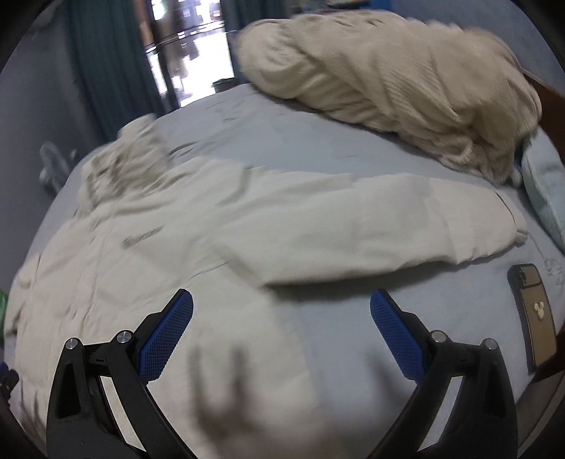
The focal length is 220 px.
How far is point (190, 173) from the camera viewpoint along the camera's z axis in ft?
1.00

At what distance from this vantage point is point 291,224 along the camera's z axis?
19.6cm

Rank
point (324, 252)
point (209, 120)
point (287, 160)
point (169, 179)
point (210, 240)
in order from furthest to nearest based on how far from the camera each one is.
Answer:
1. point (209, 120)
2. point (287, 160)
3. point (169, 179)
4. point (210, 240)
5. point (324, 252)

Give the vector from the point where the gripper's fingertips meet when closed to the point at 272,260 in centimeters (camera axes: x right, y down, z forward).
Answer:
(-1.0, -1.2, 5.4)

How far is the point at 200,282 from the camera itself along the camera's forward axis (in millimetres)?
187

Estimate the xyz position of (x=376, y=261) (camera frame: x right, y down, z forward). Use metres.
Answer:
(0.078, 0.025, 0.170)

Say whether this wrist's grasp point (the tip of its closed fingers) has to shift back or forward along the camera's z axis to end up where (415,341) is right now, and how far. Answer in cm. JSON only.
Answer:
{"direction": "back", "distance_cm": 6.6}

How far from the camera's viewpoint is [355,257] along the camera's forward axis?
17.3 cm

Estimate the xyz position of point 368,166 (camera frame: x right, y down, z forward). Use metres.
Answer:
(0.140, -0.106, 0.328)

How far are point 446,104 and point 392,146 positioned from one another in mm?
146

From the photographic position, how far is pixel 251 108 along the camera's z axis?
0.54 metres

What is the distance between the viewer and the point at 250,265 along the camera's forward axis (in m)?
0.19

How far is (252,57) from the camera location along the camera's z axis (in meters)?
0.59

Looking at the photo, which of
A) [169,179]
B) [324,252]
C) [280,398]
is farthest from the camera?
[169,179]

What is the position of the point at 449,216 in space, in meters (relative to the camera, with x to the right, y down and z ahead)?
(0.195, -0.018, 0.200)

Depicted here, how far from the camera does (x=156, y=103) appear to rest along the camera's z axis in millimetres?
1684

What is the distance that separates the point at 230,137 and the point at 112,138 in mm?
2286

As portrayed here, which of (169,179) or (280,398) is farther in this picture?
(169,179)

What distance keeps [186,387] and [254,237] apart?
147 mm

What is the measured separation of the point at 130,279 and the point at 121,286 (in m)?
0.02

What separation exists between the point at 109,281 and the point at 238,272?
0.605ft

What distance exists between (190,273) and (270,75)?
615 mm

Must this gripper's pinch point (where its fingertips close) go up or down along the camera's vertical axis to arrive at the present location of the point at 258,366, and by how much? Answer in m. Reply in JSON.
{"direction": "down", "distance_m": 0.063}

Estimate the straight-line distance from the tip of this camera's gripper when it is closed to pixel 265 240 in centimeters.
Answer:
7.3

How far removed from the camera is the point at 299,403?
0.385 ft

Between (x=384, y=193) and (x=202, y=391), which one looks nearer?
(x=202, y=391)

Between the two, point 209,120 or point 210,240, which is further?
point 209,120
